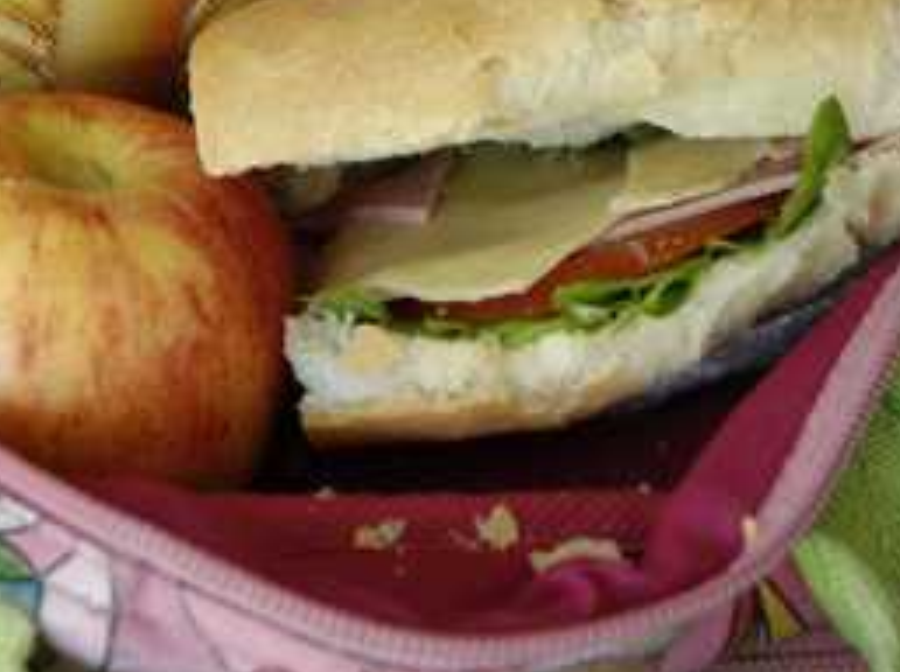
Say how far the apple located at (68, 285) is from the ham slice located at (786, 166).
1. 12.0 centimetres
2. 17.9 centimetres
1

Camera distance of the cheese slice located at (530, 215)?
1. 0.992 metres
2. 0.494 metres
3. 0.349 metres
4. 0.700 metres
4

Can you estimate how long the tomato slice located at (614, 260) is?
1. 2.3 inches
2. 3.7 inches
1

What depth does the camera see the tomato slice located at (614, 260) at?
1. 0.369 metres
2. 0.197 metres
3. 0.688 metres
3

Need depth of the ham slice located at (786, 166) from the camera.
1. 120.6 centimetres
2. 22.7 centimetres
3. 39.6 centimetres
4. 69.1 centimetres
4

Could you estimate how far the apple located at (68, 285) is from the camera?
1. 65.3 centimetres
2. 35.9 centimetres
1

